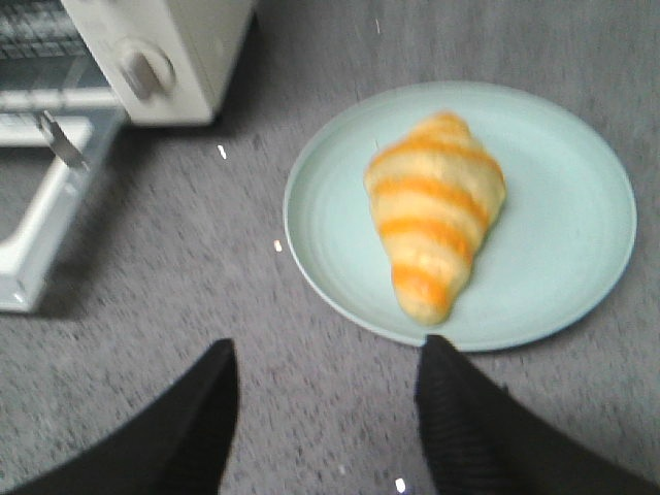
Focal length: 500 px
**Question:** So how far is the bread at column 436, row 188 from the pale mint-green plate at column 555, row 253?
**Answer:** ~83 mm

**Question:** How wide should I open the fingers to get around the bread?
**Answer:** Around 78 mm, I'd say.

